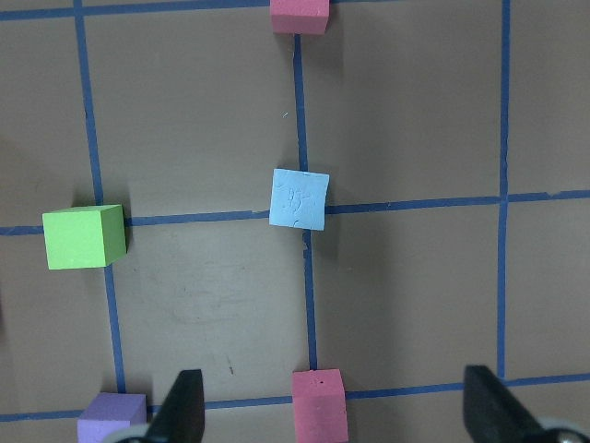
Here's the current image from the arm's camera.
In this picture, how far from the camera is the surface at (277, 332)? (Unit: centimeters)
It's roughly 53.2 cm from the lens.
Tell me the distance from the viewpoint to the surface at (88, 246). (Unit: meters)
Around 0.447 m.
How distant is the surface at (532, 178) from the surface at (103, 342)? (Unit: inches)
Approximately 22.1 in.
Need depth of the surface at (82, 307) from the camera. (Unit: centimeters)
Roughly 52.0 cm from the viewpoint.
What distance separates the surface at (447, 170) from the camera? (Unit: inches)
Approximately 20.2 in.
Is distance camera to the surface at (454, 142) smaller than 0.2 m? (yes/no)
No.
